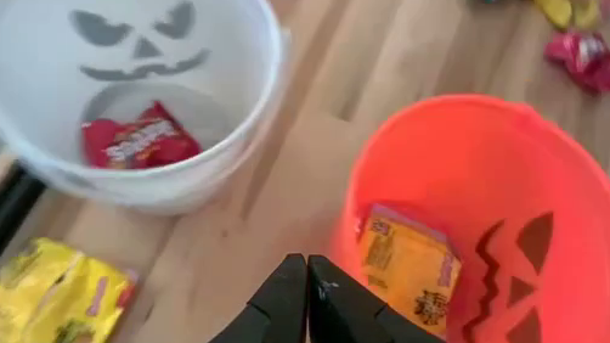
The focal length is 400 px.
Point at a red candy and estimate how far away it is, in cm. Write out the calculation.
Location: (141, 139)
Endpoints: (84, 156), (182, 126)
Size in the image = √((182 − 84)² + (156 − 126)²) = 102 px
Actual size ≈ 6.9 cm
Depth = focal length × actual size ÷ size in the image = 400 × 6.9 ÷ 102 = 27.1 cm
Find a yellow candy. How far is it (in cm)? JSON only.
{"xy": [406, 263], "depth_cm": 27.6}
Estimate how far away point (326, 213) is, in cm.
29.8
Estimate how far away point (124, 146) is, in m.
0.267
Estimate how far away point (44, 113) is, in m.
0.226
